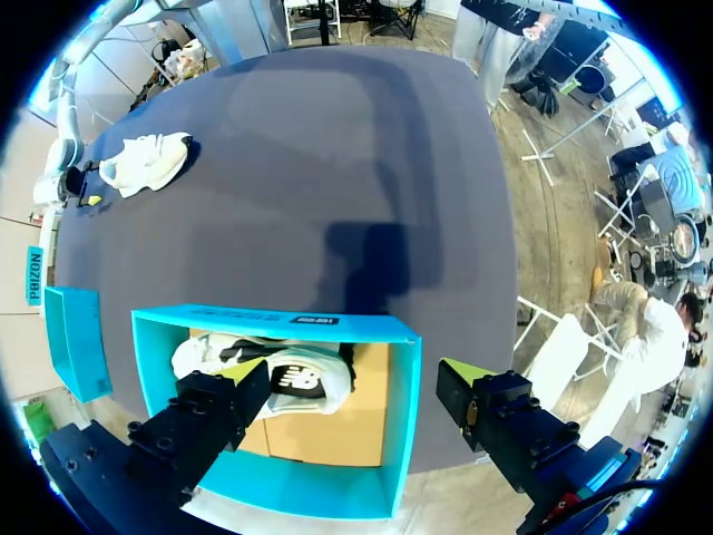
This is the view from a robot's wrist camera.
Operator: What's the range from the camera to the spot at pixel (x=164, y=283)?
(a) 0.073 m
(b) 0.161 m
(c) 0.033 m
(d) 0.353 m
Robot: d
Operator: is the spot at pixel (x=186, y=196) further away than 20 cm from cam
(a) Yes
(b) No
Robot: a
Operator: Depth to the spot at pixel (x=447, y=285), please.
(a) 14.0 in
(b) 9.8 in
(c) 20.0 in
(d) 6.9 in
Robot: a
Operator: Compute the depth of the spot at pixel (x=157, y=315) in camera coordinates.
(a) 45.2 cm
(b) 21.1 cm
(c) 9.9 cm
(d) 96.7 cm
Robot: b
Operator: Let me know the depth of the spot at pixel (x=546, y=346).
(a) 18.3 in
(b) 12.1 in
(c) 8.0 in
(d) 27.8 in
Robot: d
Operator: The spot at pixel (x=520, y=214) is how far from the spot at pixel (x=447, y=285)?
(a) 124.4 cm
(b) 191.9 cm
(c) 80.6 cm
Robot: a
